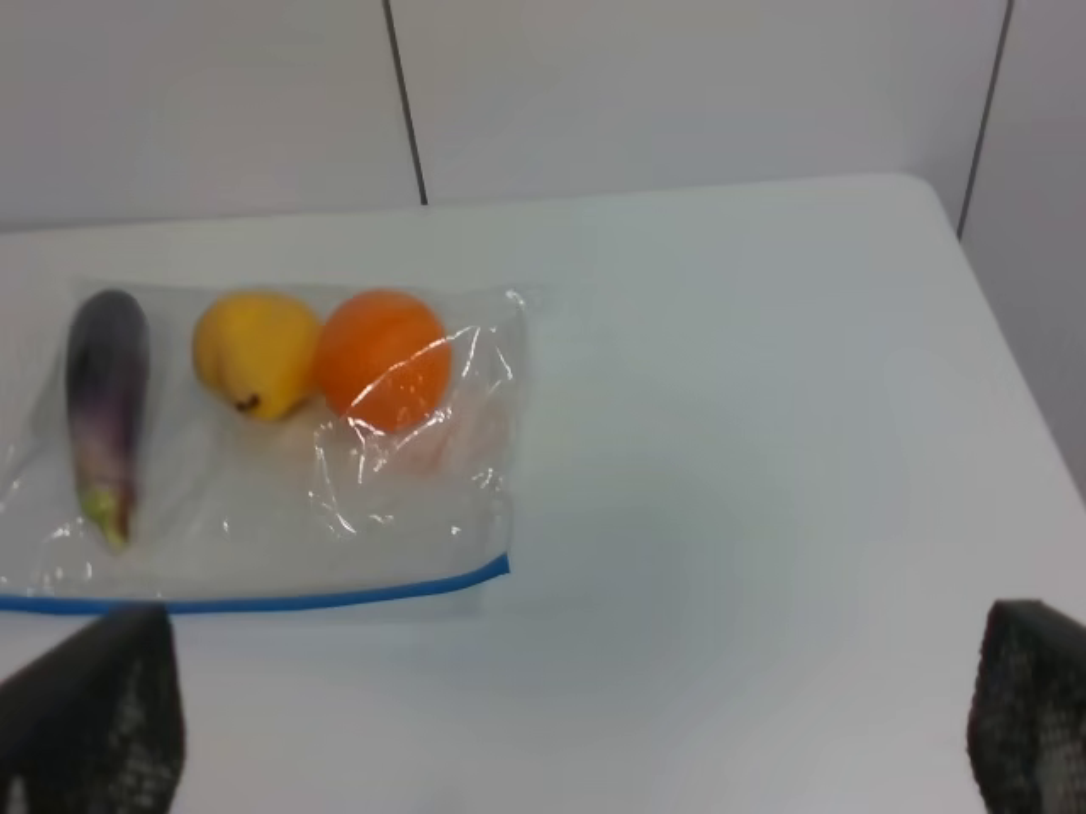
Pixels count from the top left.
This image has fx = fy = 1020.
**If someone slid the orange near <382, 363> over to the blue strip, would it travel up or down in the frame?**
down

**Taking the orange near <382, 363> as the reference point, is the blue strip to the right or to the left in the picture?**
left

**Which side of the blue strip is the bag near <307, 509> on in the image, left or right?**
right

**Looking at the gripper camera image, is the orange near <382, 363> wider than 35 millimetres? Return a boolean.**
true

